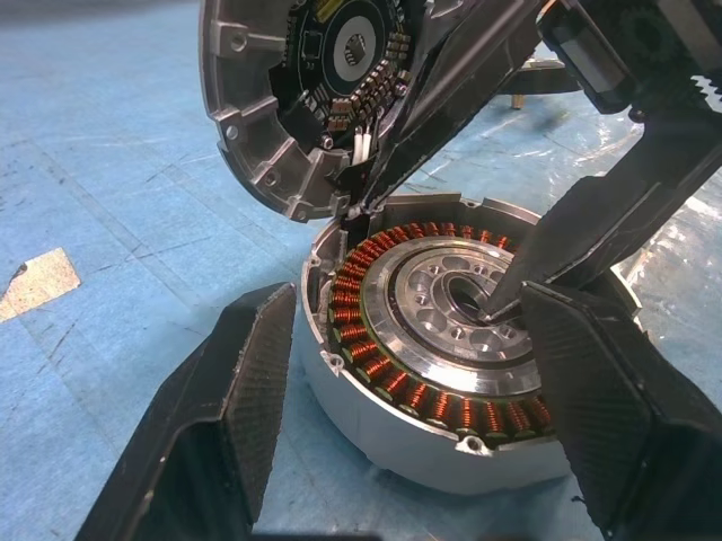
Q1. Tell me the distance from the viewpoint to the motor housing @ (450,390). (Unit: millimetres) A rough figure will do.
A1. 107 millimeters.

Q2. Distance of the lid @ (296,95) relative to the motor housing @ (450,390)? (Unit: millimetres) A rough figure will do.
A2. 79 millimeters.

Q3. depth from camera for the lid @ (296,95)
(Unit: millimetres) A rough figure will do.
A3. 104 millimeters.

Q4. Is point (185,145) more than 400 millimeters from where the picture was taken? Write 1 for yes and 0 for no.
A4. 0

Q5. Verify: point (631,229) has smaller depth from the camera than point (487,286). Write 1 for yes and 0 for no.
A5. 1

